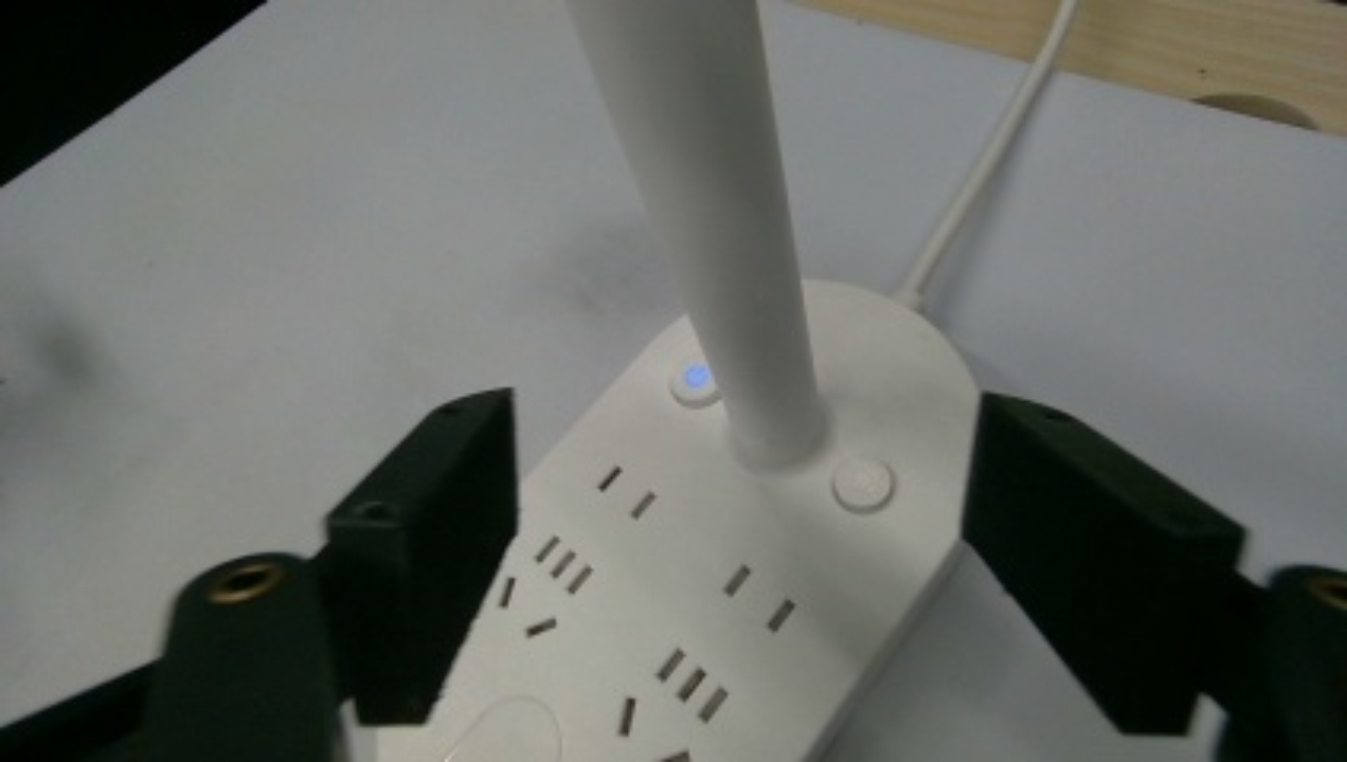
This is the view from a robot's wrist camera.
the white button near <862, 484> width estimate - 1.4 centimeters
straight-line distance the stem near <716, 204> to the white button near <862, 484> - 8.9 centimeters
